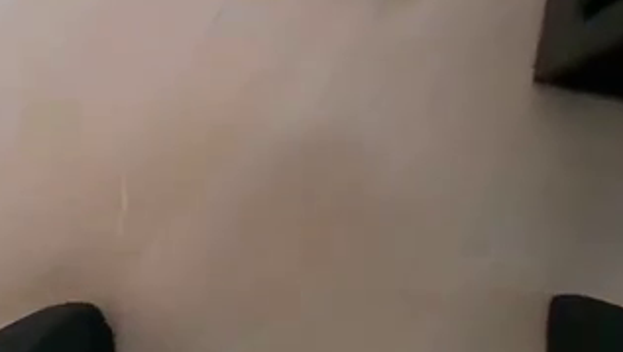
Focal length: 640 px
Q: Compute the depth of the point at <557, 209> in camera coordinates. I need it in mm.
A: 102 millimeters
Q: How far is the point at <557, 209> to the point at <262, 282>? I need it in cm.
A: 4.8 centimeters
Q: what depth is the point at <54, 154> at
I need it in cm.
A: 9.8 centimeters
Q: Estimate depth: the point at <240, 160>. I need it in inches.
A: 3.9 inches
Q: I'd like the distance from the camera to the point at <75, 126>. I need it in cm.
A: 9.8 centimeters
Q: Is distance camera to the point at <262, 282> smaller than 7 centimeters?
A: No
